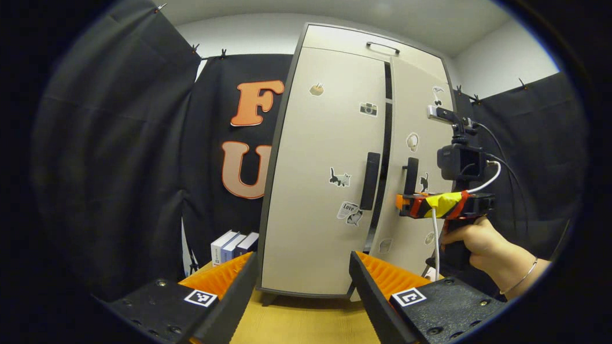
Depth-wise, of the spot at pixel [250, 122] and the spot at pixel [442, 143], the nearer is the spot at pixel [442, 143].
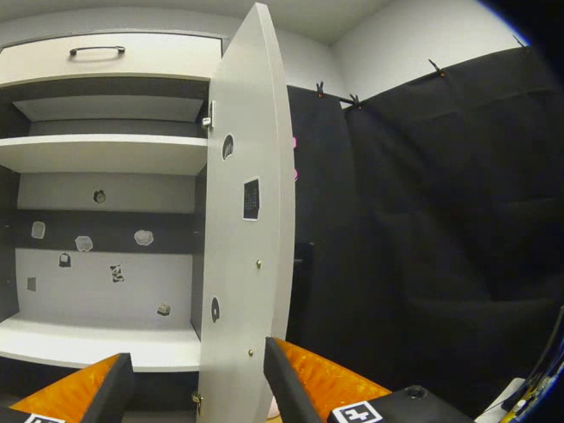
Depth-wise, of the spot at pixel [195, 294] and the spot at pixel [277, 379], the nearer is the spot at pixel [277, 379].
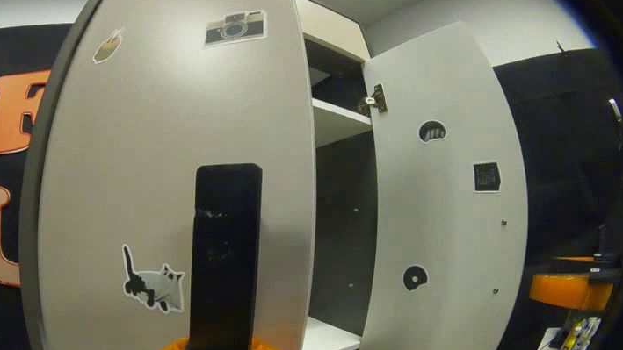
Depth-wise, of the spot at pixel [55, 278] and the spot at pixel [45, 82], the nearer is the spot at pixel [55, 278].
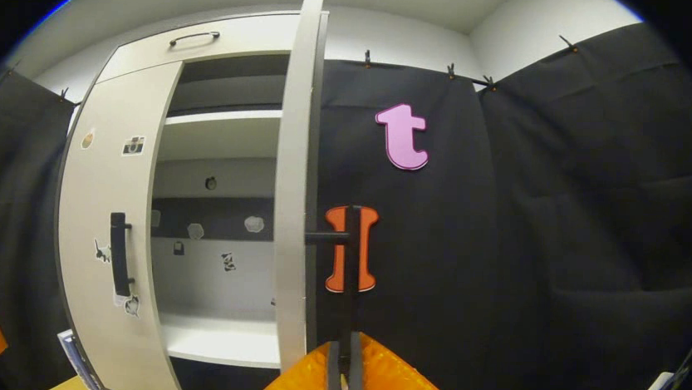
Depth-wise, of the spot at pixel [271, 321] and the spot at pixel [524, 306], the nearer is the spot at pixel [271, 321].
